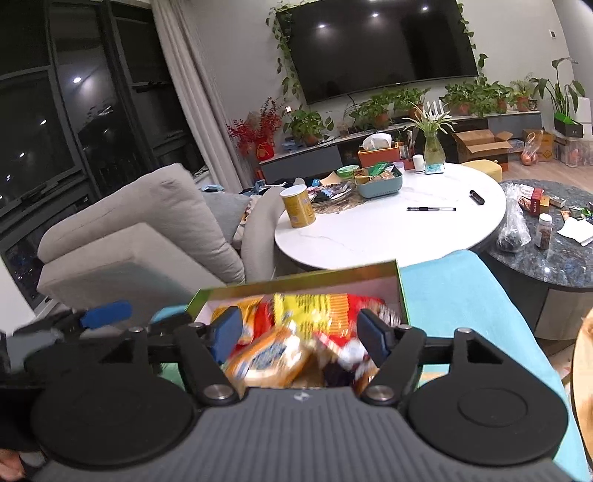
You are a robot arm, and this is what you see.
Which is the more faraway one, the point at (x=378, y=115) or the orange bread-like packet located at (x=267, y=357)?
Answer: The point at (x=378, y=115) lies farther out.
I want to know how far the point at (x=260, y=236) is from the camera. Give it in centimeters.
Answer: Depth: 81.7 cm.
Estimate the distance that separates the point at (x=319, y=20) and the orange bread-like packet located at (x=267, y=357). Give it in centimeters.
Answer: I get 251.3 cm.
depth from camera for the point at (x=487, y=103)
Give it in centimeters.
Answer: It's about 170.2 cm away.
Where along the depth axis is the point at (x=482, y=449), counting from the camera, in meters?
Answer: I'd say 0.032 m.
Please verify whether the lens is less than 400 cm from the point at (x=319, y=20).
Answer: yes
